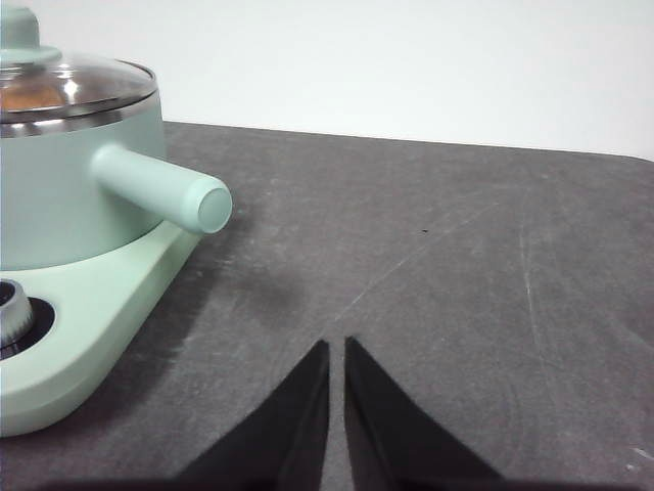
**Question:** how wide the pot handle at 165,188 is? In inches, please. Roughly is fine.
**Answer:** 1in

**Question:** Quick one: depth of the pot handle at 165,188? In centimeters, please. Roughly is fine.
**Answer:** 24cm

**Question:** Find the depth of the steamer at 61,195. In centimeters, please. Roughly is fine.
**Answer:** 26cm

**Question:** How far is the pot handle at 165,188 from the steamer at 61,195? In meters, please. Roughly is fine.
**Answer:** 0.07m

